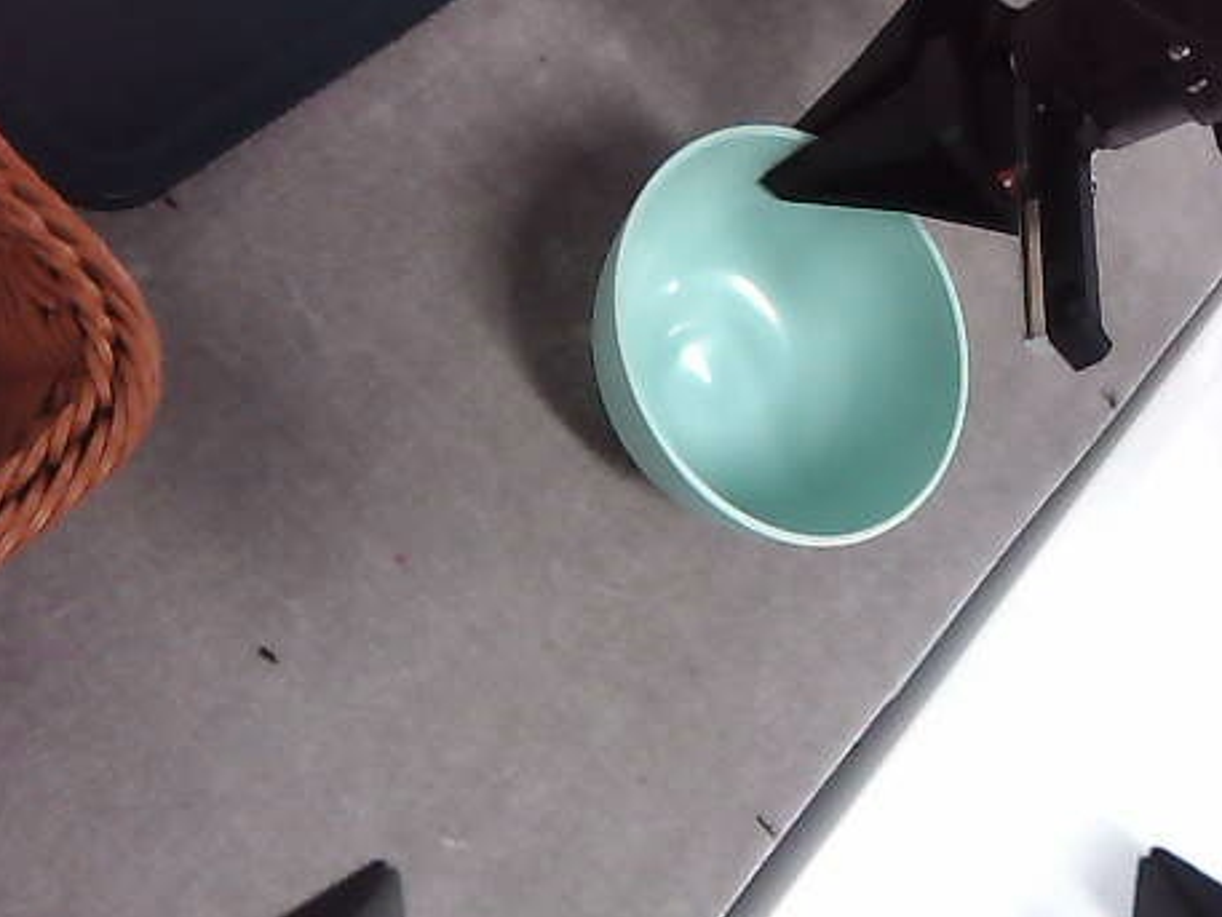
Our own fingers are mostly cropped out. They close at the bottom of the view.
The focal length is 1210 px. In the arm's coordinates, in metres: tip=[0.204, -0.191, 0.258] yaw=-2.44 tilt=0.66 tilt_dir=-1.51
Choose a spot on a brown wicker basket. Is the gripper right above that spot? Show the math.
Brown wicker basket: at (25, 327)
Going straight down, the gripper lands at: (418, 833)
Gap right in the image ≈ -0.094 m
Gap up in the image ≈ 0.111 m
Image right, in the arm's axes = (cos(yaw), sin(yaw)) = (cos(-2.44), sin(-2.44)) = (-0.764, -0.645)
Image up, in the arm's axes = (-sin(yaw), cos(yaw)) = (0.645, -0.764)
Move = gap right · image right + gap up · image up = -0.094 · (-0.764, -0.645) + 0.111 · (0.645, -0.764) = (0.143, -0.024) m
New position = tip + move = (0.204, -0.191) + (0.143, -0.024) = (0.347, -0.215) m
Length of the move = √(0.143² + (-0.024)²) = 0.145 m
Lined up (within 0.02 m)? 0.145 ≥ 0.02, so no
